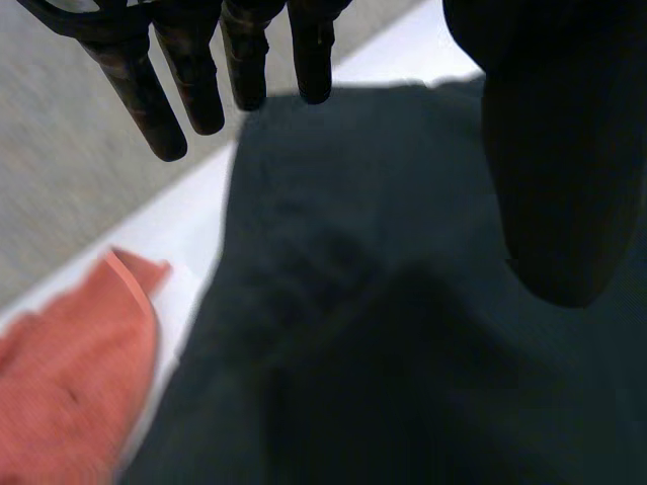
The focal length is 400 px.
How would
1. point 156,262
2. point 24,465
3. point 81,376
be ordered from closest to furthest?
1. point 24,465
2. point 81,376
3. point 156,262

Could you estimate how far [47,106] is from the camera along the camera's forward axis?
524mm

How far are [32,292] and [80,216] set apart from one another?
127 mm

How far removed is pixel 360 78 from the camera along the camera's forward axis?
22.47 inches

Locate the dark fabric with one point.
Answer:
(385, 354)

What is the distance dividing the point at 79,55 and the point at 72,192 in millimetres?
186

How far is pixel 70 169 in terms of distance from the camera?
55.7 cm

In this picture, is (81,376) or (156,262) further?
(156,262)

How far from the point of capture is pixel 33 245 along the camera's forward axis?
56.1 centimetres

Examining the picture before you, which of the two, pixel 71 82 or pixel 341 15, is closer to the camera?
pixel 71 82

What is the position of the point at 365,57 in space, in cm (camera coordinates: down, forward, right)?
(-30.6, 65.6, 6.8)

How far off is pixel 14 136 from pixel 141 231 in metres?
0.201

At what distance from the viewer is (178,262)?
391 millimetres

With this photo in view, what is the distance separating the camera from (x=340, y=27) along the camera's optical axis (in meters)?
0.702

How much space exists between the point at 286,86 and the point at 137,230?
34.4 cm

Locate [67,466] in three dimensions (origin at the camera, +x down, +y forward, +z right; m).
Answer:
(0.130, 0.228, -0.149)

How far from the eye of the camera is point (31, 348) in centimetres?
33.2

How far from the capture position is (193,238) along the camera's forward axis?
419 millimetres
